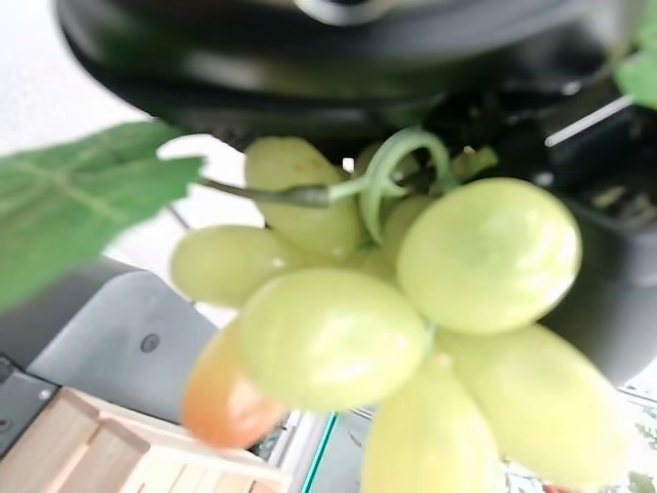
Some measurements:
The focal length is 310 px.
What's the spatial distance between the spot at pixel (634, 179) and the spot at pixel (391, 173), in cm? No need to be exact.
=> 4 centimetres
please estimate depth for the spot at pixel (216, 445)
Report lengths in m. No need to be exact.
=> 0.07 metres
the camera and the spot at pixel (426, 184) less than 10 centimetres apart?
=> Yes
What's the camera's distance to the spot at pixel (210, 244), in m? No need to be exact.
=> 0.07 metres
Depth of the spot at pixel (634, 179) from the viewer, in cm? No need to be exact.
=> 6 centimetres
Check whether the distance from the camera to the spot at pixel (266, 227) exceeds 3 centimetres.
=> Yes
